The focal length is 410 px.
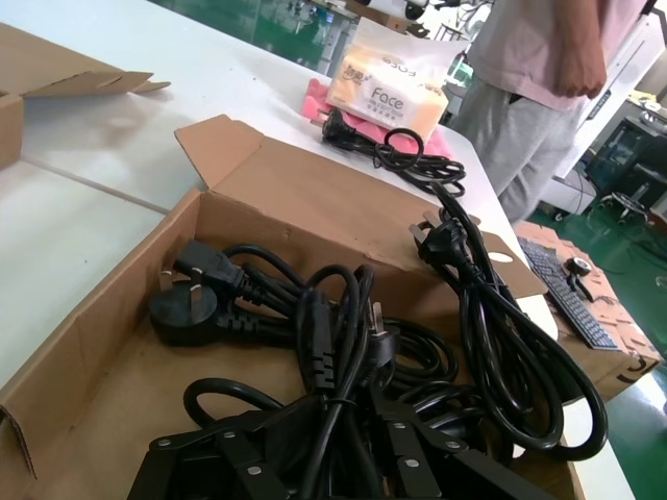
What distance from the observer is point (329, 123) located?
19.87 inches

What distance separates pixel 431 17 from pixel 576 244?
145.48 inches

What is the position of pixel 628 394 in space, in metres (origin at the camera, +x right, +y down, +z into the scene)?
(1.063, 0.515, 1.462)

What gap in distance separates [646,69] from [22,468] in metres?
2.771

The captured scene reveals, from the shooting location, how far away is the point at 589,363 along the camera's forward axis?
43.09 inches

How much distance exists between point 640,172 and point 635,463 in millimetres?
2653

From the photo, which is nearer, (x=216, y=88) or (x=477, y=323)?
(x=477, y=323)

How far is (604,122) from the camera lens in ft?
7.354

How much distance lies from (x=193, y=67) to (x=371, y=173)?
1.036ft

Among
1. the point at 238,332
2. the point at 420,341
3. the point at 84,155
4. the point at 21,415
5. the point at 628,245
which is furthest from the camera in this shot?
the point at 628,245

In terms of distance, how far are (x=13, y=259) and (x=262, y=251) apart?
148 millimetres

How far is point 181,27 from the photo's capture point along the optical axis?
0.713 meters

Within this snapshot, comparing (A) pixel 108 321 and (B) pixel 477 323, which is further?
(B) pixel 477 323

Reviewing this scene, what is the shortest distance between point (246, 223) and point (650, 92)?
14.599 feet

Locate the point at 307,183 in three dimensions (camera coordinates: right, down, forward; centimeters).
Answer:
(-2.5, -6.3, 37.4)

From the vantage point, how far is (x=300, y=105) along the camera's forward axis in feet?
2.019

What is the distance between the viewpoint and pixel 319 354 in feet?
0.551

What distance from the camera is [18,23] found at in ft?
1.618

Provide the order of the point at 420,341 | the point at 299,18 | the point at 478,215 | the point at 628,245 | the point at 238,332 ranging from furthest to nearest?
the point at 299,18 > the point at 628,245 > the point at 478,215 > the point at 420,341 > the point at 238,332

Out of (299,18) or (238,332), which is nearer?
(238,332)

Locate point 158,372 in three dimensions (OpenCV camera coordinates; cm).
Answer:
(-9.4, 6.4, 21.6)

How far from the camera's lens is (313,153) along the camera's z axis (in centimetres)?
47.3

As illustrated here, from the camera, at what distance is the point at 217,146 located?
34.1cm
